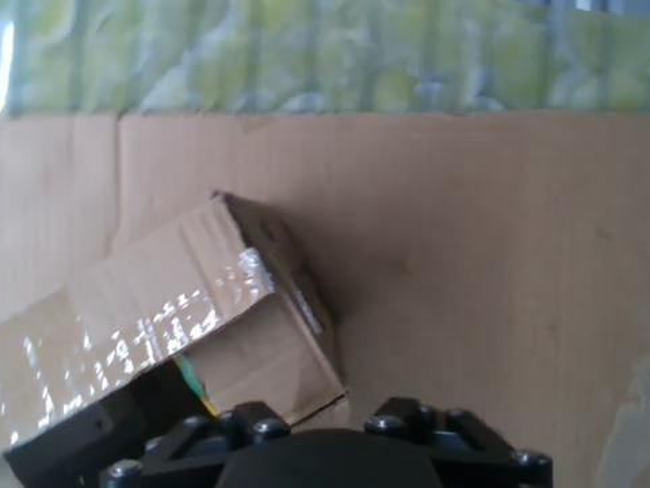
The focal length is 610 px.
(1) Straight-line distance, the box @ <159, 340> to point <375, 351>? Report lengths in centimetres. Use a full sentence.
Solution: From the box @ <159, 340> to point <375, 351> it is 18.7 centimeters.
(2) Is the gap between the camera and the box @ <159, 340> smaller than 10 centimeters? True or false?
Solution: False
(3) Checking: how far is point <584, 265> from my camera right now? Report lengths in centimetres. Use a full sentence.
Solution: Point <584, 265> lies at roughly 39.3 centimeters from the camera.
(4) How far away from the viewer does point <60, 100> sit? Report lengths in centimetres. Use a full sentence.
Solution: Judging by eye, point <60, 100> is 40.6 centimeters from the camera.
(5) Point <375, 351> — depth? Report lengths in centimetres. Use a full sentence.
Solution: Judging by eye, point <375, 351> is 39.9 centimeters from the camera.
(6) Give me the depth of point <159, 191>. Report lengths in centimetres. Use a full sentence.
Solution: Looking through the camera, point <159, 191> is about 40.0 centimeters away.
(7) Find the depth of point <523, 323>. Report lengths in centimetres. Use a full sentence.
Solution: The camera's distance to point <523, 323> comes out to 39.5 centimeters.
